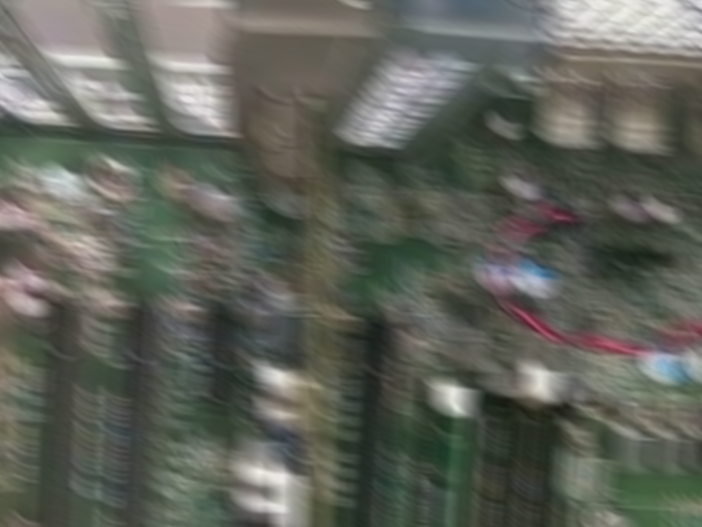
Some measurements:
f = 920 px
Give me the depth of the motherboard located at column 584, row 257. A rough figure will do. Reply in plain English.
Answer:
I'd say 25 cm.
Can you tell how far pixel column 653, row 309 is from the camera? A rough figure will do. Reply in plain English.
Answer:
Its depth is about 26 cm.
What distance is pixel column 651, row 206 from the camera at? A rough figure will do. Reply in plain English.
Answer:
About 24 cm.
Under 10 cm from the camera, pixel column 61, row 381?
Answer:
no
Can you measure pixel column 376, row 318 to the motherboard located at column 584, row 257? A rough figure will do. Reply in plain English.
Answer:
approx 6 cm
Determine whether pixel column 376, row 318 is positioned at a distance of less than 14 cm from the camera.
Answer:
no
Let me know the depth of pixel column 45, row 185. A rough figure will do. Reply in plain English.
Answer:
The depth is 24 cm.
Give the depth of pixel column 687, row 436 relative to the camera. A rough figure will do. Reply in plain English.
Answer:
I'd estimate 25 cm.
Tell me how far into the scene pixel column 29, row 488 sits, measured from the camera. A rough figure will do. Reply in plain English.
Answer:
Looks like 23 cm.
